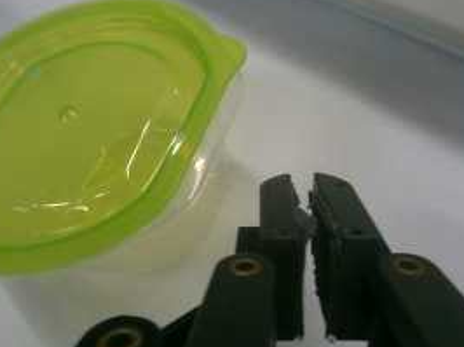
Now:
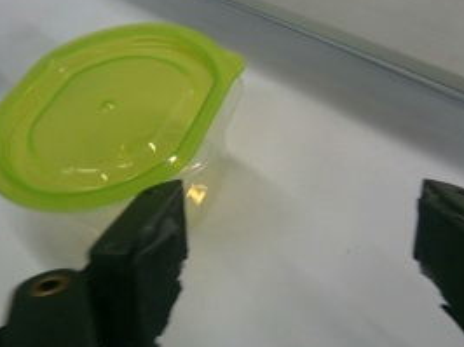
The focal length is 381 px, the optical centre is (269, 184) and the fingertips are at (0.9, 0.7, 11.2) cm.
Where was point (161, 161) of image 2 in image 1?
[144, 188]
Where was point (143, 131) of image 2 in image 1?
[118, 146]
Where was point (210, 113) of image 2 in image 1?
[202, 120]
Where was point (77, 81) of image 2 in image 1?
[32, 79]
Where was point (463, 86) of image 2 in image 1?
out of view
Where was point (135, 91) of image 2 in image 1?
[103, 91]
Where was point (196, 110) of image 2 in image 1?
[183, 116]
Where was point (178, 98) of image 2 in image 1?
[159, 99]
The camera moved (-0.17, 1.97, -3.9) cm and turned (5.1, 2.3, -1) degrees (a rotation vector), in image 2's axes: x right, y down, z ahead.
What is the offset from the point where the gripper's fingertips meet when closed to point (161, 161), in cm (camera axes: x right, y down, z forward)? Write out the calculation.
Match in image 1: (144, 188)
Lens distortion: small
Without the rotation = (144, 188) rotated by (-5.1, -2.3, 1) degrees = (126, 220)
Shift in y = 220 − 161 = 59 px
Pixels from centre = 220 − 184 = 36 px
Depth = (focal length × move down − pixels from centre × move ahead) ÷ shift = (381 × 1.97 − 36 × (-3.9)) ÷ 59 = (750.57 − (-140.4)) ÷ 59 = 890.97 ÷ 59 = 15.1 cm
Right of the camera = (x − centre x) × depth ÷ focal length = (161 − 269) × 15.1 ÷ 381 = -4.3 cm
Down from the camera = (y − centre y) × depth ÷ focal length = (161 − 184) × 15.1 ÷ 381 = -0.9 cm
From the fingertips = (right, down, depth) − fingertips = (-4.3, -0.9, 15.1) − (0.9, 0.7, 11.2) = (-5.2, -1.6, 3.9) cm
Between the fingers? no
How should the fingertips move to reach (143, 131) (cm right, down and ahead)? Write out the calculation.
Match in image 1: (118, 146)
Lens distortion: small
Without the rotation = (118, 146) rotated by (-5.1, -2.3, 1) degrees = (101, 177)
Shift in y = 177 − 131 = 46 px
Pixels from centre = 177 − 184 = -7 px
Depth = (focal length × move down − pixels from centre × move ahead) ÷ shift = (381 × 1.97 − (-7) × (-3.9)) ÷ 46 = (750.57 − 27.3) ÷ 46 = 723.27 ÷ 46 = 15.7 cm
Right of the camera = (x − centre x) × depth ÷ focal length = (143 − 269) × 15.7 ÷ 381 = -5.2 cm
Down from the camera = (y − centre y) × depth ÷ focal length = (131 − 184) × 15.7 ÷ 381 = -2.2 cm
From the fingertips = (right, down, depth) − fingertips = (-5.2, -2.2, 15.7) − (0.9, 0.7, 11.2) = (-6.1, -2.9, 4.5) cm
Between the fingers? no
